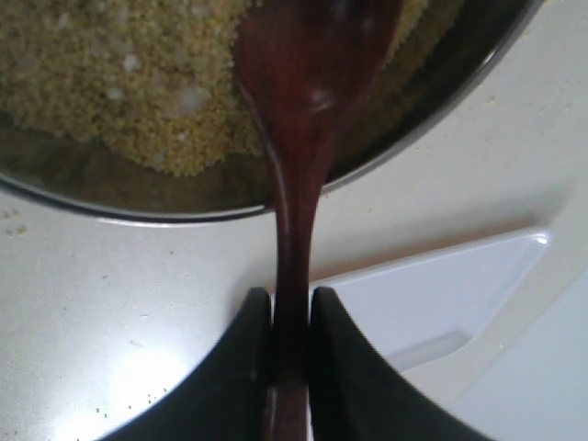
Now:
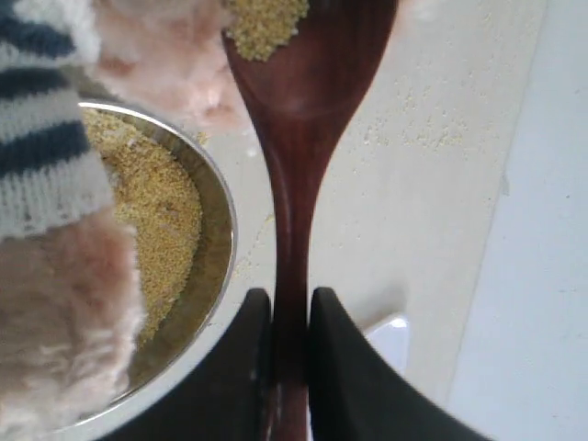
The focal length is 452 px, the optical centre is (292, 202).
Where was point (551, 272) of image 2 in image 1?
out of view
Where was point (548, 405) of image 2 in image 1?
out of view
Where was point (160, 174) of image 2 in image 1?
out of view
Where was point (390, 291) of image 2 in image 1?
[552, 192]
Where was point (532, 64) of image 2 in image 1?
out of view
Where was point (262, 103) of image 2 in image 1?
moved
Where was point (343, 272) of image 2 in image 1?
[523, 146]
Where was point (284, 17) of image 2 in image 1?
out of view
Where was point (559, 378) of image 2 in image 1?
out of view
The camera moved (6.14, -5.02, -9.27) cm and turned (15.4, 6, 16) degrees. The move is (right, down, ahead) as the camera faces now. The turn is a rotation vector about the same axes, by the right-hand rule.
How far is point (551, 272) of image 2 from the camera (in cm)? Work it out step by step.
In image 1: out of view, so can't triangulate
Estimated depth ≈ 48.1 cm
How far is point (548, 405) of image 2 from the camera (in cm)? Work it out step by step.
In image 1: out of view, so can't triangulate
Estimated depth ≈ 52.6 cm
